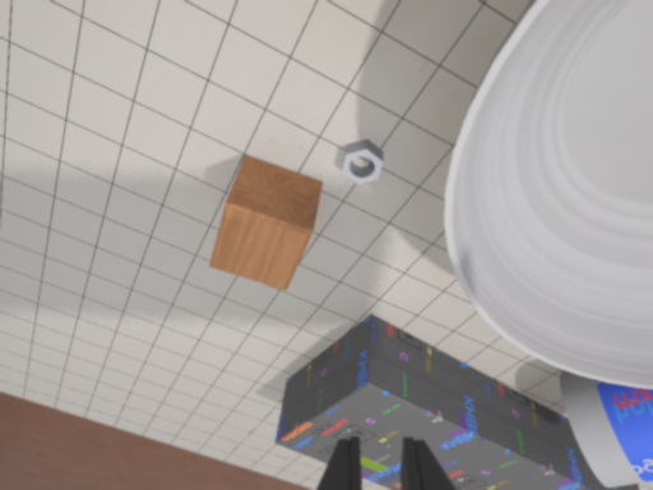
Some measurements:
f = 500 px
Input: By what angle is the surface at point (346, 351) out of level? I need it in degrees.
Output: 90
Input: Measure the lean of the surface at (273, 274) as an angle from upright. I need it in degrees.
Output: 90
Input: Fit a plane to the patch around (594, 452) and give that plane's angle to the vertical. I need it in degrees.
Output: 51
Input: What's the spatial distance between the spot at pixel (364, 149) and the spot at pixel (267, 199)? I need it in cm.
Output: 3.6
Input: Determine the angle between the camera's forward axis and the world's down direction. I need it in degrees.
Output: 44
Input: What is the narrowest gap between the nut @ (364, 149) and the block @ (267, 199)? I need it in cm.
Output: 1.1
